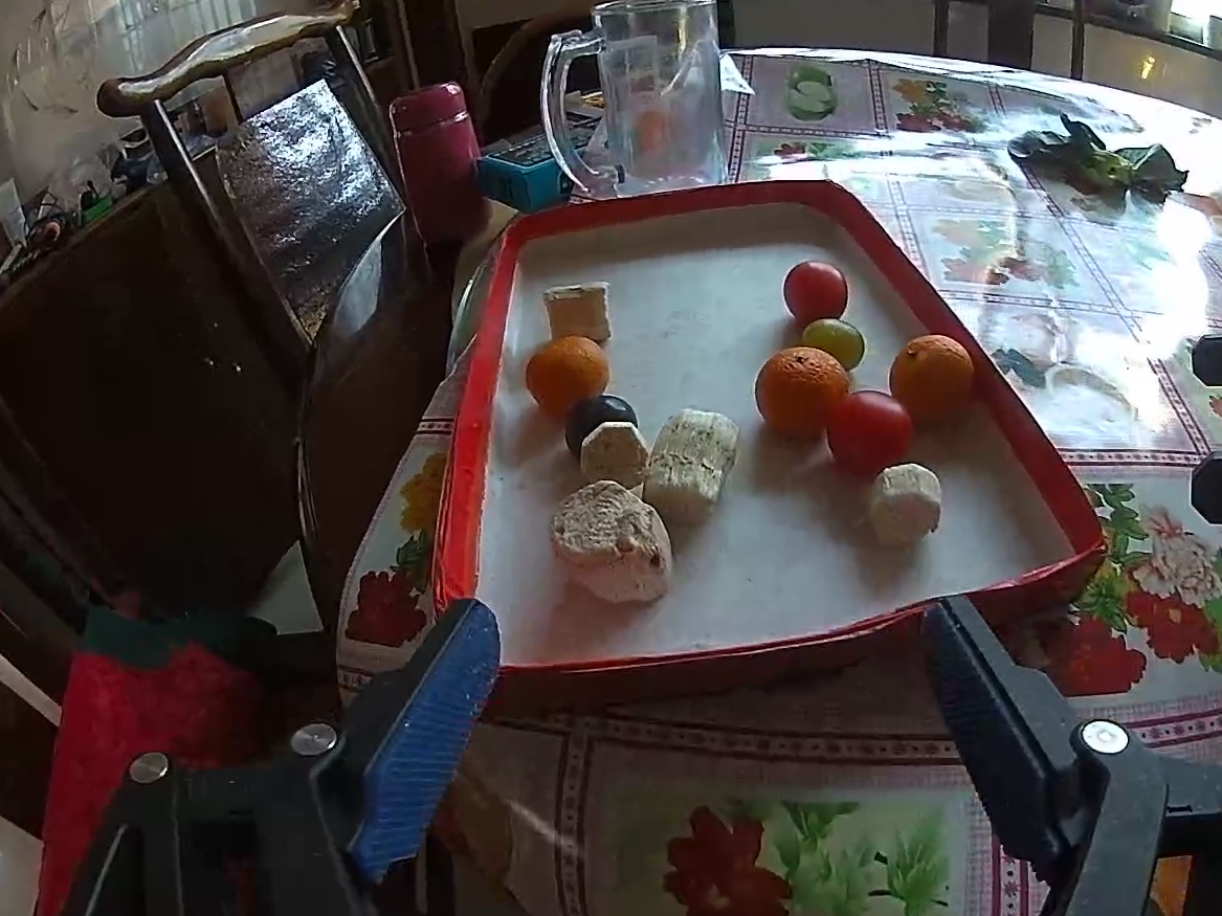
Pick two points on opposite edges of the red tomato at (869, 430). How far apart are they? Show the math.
True span ≈ 3.1 cm
Edge pixels: (831, 449), (907, 412)
Span in the image = √((907 - 831)² + (449 - 412)²) = 85 px
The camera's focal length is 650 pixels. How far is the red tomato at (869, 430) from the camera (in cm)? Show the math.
Depth = focal length × true span / span in the image = 650 × 3.1 / 85 = 23.7 cm
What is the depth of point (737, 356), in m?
0.296
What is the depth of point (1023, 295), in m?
0.327
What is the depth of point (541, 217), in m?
0.369
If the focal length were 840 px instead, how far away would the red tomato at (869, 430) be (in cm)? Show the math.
Depth = focal length × true span / span in the image = 840 × 3.1 / 85 = 30.6 cm
